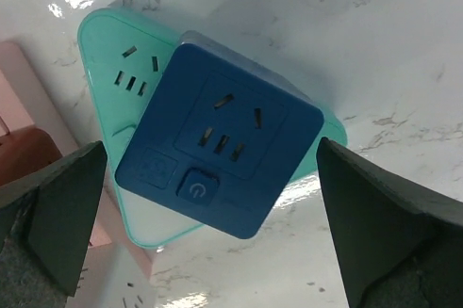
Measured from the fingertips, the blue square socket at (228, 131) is 0.022 m away.
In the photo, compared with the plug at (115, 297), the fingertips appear higher.
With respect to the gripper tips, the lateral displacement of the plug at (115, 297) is 0.056 m left.
